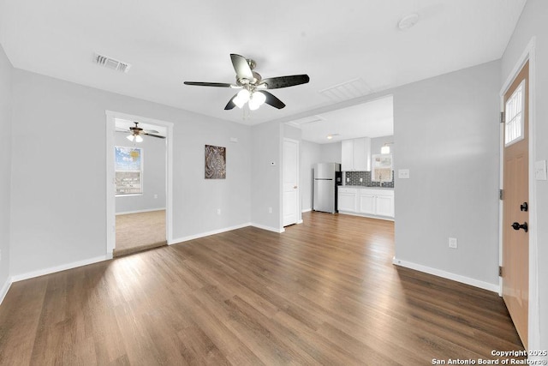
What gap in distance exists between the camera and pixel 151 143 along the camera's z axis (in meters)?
7.09

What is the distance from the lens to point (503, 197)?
6.73 feet

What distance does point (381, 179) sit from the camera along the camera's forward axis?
21.3 feet

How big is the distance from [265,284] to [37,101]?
3.62 meters

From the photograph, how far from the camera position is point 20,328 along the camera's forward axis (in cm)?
163

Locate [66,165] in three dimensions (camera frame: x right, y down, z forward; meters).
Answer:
(-2.80, -0.24, 2.73)

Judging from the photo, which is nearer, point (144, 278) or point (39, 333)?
point (39, 333)

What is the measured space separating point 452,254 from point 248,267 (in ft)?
8.30

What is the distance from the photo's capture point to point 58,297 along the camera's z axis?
2068 millimetres

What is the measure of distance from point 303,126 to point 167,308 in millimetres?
4525

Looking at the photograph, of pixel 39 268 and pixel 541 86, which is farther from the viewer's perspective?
pixel 39 268

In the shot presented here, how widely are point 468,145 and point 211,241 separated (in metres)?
4.09

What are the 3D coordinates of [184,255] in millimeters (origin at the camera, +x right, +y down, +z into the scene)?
(-1424, 1145, 3217)

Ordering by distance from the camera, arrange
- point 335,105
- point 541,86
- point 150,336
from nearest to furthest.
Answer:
point 541,86
point 150,336
point 335,105

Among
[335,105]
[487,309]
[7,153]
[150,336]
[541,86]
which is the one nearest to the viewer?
[541,86]

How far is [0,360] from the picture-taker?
1341mm

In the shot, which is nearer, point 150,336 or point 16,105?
point 150,336

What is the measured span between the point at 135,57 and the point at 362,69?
2582mm

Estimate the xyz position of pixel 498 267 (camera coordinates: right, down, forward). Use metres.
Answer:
(2.40, 0.91, 2.16)

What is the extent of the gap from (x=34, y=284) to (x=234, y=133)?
3831 mm

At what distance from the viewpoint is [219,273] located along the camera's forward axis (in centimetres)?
260

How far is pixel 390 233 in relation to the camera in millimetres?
4367

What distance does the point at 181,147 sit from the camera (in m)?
3.89
